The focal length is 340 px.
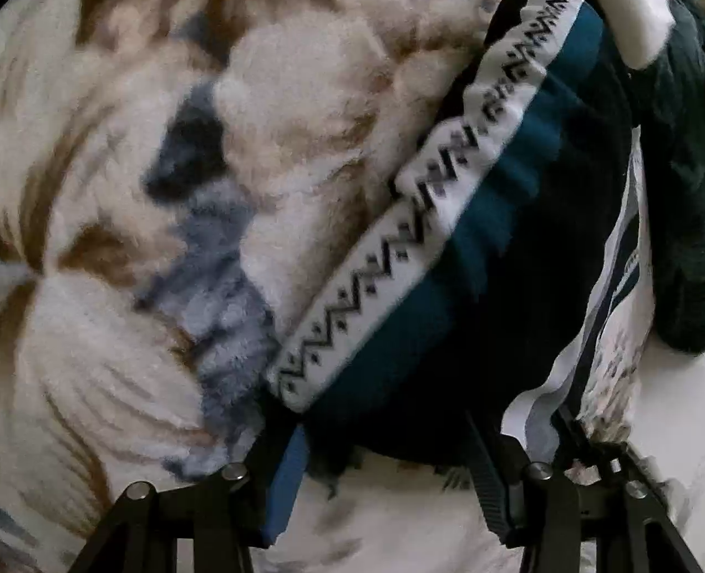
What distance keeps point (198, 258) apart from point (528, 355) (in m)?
0.12

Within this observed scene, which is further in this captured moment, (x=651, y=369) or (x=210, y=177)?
(x=651, y=369)

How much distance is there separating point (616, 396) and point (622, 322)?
174mm

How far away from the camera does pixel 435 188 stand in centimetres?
9.7

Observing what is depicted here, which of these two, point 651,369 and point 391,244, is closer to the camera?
point 391,244

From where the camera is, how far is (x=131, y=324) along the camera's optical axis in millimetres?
83

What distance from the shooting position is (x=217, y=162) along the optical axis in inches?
3.54

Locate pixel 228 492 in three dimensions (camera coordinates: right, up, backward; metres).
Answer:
(-0.030, -0.046, -0.064)

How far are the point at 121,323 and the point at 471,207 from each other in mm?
109

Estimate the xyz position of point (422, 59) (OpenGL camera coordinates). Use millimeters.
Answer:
(25, 90, -110)

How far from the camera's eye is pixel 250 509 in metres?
0.06

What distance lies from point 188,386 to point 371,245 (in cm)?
7.1

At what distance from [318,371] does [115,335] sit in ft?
0.21

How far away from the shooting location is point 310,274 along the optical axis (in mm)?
110

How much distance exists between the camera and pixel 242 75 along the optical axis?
0.09 metres

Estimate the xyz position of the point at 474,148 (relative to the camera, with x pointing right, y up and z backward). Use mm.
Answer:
(37, 44, -96)

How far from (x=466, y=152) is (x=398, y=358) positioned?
0.224 ft

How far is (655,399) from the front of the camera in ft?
2.11

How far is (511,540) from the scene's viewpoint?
0.06 metres

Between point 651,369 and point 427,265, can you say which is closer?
point 427,265

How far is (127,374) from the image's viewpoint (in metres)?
0.08
